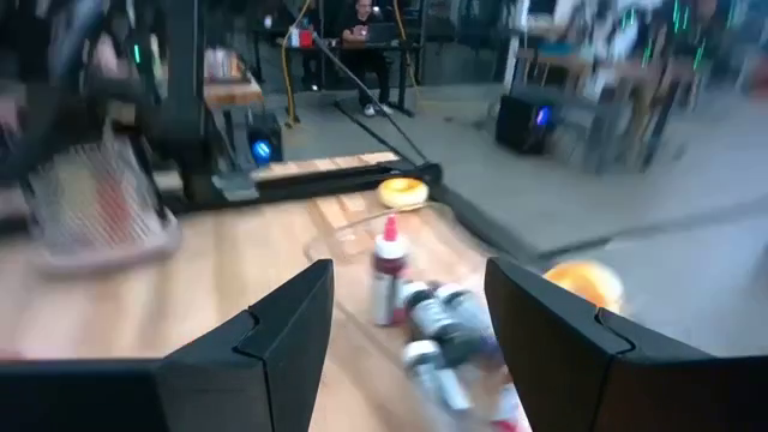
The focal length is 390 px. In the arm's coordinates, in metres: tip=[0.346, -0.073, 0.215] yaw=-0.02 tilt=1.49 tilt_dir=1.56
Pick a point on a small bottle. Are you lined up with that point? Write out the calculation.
Small bottle: pixel (390, 251)
Spot straight below the gripper: below the image
Gap right in the image ≈ -0.003 m
Gap up in the image ≈ 0.233 m
Image right, in the arm's axes = (cos(yaw), sin(yaw)) = (cos(-0.02), sin(-0.02)) = (1.000, -0.020)
Image up, in the arm's axes = (-sin(yaw), cos(yaw)) = (0.020, 1.000)
Move = gap right · image right + gap up · image up = -0.003 · (1.000, -0.020) + 0.233 · (0.020, 1.000) = (0.002, 0.233) m
Target = tip + move = (0.346, -0.073) + (0.002, 0.233) = (0.348, 0.160) m
Length of the move = √(0.002² + 0.233²) = 0.233 m
Lined up (within 0.02 m)? 0.233 ≥ 0.02, so no
